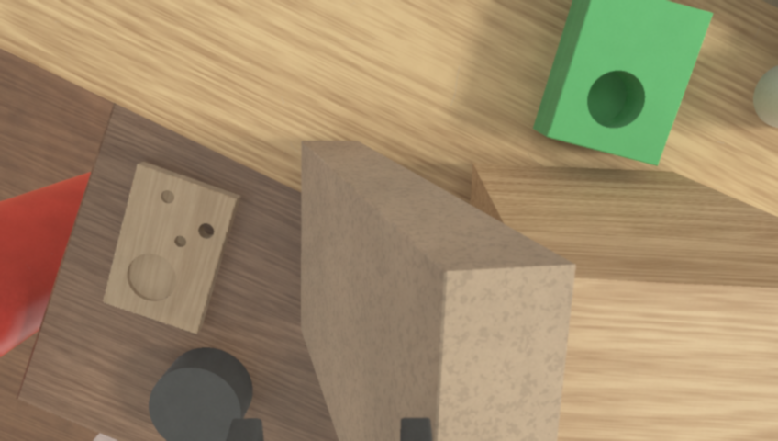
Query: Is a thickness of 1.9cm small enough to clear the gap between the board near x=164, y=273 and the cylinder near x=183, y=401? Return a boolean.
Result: False
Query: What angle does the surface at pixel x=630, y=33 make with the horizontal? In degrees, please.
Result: 0
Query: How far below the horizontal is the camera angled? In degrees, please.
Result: 76
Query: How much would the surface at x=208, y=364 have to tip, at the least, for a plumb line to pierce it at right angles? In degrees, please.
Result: 90
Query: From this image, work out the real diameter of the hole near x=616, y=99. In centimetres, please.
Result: 2.6
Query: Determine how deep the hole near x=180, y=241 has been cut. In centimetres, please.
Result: 0.4
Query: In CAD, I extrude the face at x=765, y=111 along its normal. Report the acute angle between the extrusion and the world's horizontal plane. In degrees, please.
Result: 4
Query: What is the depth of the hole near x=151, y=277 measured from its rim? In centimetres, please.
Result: 0.3
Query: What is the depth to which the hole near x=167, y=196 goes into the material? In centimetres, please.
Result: 0.3
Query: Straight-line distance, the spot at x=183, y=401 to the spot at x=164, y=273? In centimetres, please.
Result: 7.1
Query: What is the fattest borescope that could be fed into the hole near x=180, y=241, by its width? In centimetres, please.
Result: 0.7
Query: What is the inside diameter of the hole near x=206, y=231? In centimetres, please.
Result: 0.9
